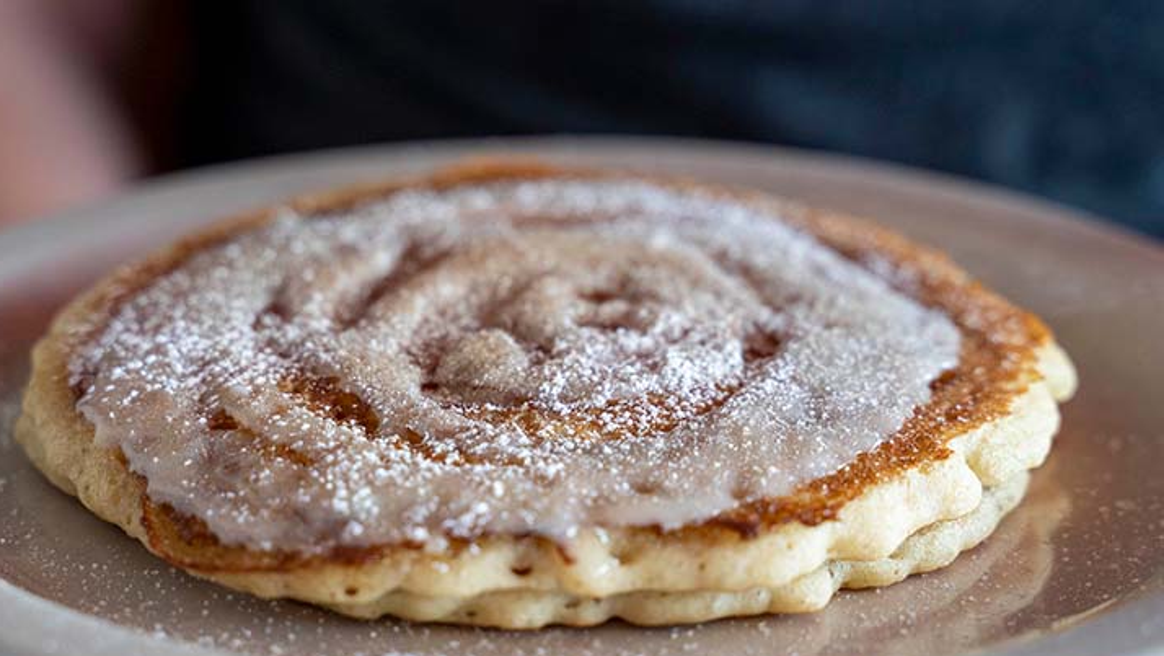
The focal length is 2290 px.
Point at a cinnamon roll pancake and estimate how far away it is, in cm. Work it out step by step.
Position in the image: (546, 405)
Edges: (25, 397), (1060, 397)
Span in pixels = 1060 - 25 = 1035 px
True span ≈ 16.5 cm
Depth = focal length * true span / span in pixels = 2290 * 16.5 / 1035 = 36.5 cm
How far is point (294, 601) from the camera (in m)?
0.337
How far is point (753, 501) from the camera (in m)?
0.334
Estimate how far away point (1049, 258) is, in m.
0.474
